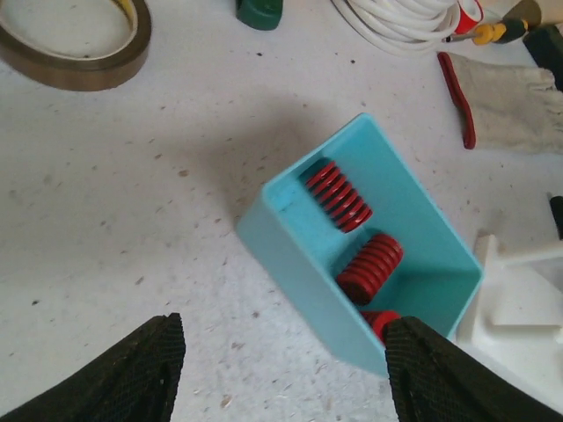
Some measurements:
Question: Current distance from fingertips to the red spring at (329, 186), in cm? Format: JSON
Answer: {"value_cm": 17.7}

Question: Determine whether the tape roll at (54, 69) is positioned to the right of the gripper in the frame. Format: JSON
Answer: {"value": false}

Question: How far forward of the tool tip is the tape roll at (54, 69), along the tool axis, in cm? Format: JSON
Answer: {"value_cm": 14.6}

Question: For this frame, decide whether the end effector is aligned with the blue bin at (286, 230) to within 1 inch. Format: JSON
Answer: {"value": true}

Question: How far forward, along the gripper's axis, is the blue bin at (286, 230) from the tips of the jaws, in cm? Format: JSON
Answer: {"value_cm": 8.8}

